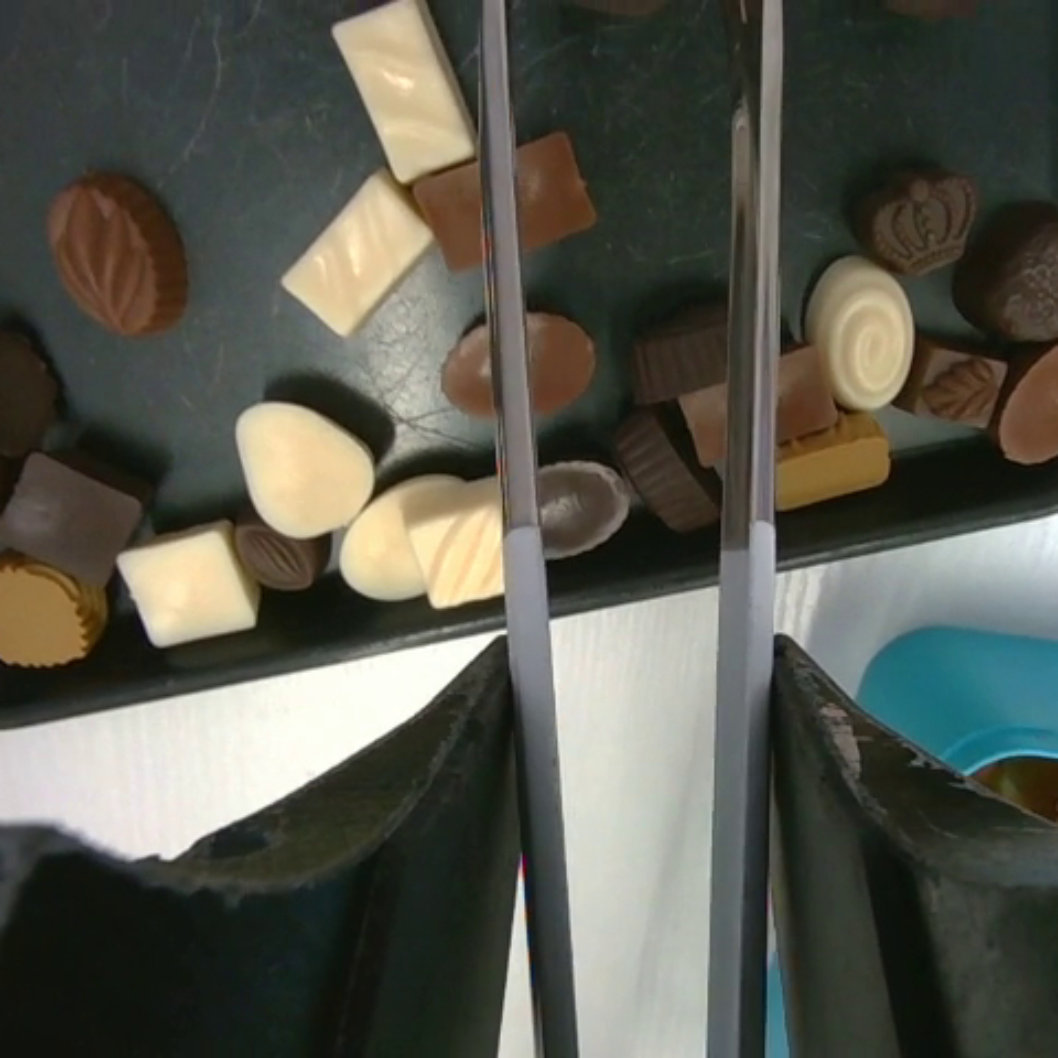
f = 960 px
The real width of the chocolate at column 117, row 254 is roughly 2.6 centimetres.
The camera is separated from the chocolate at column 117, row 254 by 20.8 centimetres.
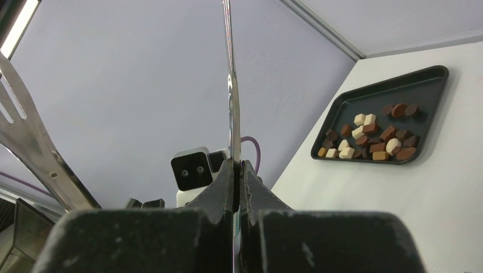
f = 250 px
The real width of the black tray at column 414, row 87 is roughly 34.3 centimetres.
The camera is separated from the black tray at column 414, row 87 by 57.4 centimetres.
